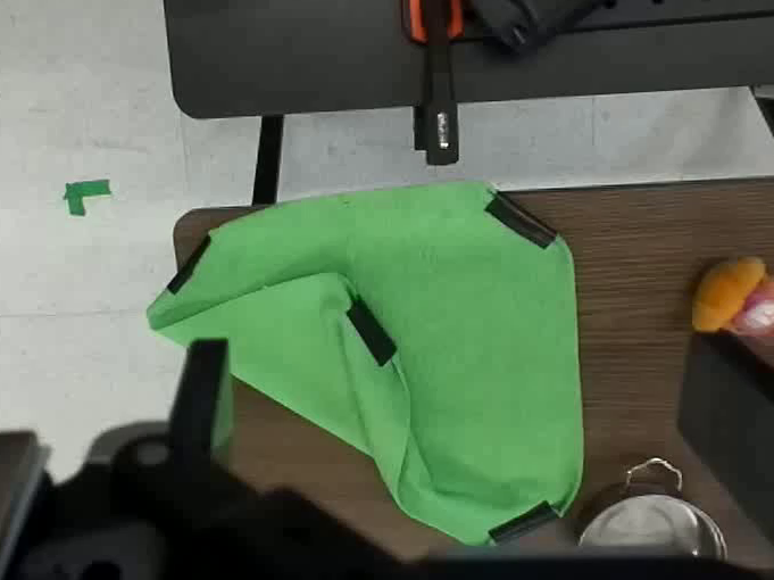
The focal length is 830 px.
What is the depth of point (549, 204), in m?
0.539
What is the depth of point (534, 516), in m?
0.575
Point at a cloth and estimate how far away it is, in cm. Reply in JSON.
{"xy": [480, 354], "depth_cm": 56.9}
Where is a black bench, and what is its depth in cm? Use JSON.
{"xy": [298, 11], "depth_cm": 48.8}
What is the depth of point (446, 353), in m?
0.573
